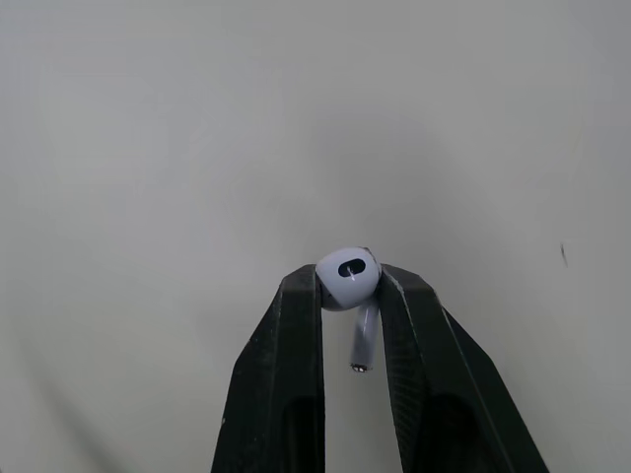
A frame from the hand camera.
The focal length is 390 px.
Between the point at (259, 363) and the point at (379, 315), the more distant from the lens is the point at (379, 315).
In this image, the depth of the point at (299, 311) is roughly 3 inches.
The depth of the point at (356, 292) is 4 inches.
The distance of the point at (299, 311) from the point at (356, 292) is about 1 inch.
